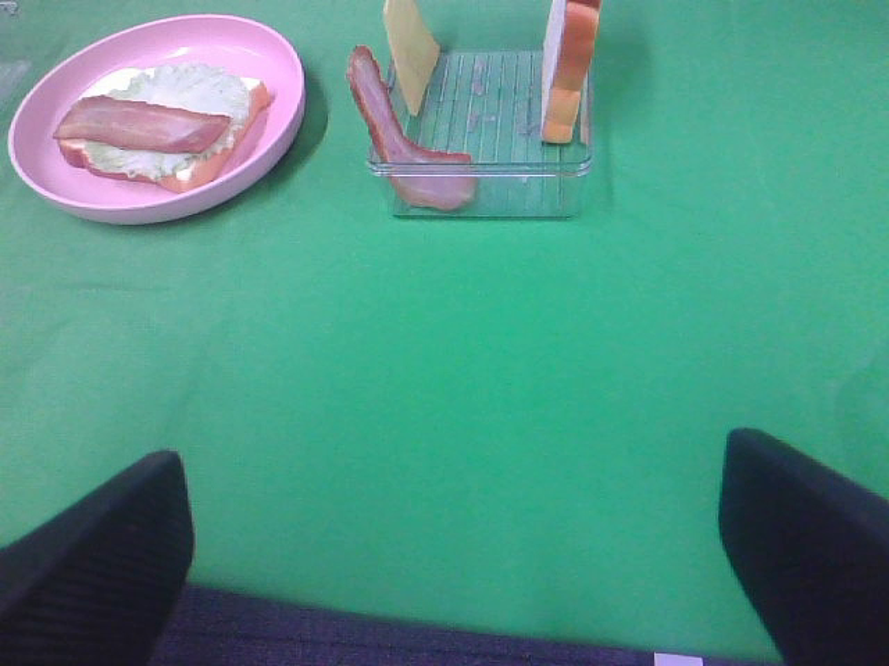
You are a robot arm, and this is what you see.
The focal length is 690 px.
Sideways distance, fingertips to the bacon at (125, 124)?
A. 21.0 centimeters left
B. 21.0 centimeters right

A.

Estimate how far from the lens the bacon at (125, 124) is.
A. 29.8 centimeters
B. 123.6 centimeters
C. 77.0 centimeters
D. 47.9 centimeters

D.

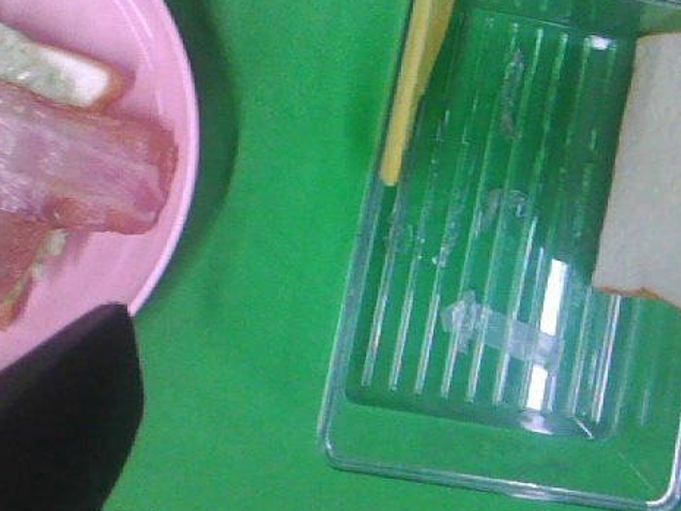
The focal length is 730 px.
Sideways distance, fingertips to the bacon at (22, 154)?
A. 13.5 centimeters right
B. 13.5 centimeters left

B.

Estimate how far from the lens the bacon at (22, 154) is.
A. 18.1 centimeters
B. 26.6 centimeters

B.

